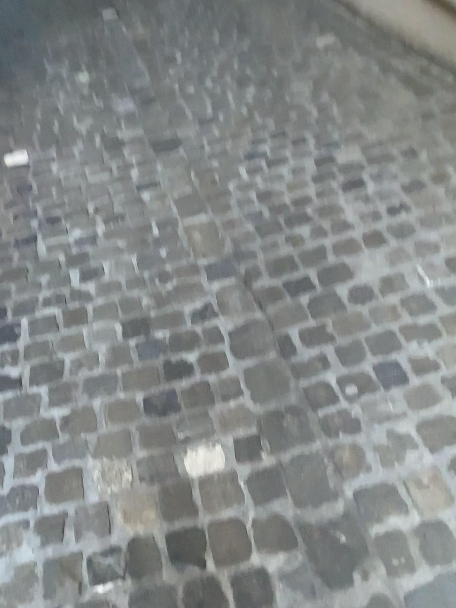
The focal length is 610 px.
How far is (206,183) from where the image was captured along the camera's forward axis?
93.1 inches

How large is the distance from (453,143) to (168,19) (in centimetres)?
253

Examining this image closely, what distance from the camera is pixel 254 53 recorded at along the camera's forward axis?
3.26m

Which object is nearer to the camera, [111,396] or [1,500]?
[1,500]

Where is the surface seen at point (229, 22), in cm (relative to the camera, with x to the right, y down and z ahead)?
(1, -174, 375)

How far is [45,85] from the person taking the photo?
3472mm

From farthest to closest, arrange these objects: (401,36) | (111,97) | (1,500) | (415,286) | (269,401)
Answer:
(111,97)
(401,36)
(415,286)
(269,401)
(1,500)

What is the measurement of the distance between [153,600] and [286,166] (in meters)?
1.63

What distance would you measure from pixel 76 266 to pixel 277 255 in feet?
2.24

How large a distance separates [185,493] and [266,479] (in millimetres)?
183

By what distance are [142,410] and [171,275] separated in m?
0.55

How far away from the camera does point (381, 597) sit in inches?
45.9

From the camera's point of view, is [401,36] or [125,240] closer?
[125,240]

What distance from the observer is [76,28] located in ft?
13.9

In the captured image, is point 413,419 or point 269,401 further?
point 269,401

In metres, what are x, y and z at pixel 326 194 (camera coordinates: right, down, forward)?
(0.35, -0.38, 2.15)

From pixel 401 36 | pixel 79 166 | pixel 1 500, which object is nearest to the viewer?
pixel 1 500

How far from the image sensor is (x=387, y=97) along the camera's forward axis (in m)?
2.60

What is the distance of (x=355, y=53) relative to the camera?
118 inches

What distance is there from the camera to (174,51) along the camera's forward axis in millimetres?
3545

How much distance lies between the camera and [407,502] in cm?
129

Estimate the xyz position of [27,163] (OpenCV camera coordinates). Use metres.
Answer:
(-0.91, -0.64, 2.74)

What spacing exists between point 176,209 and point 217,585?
4.59 feet
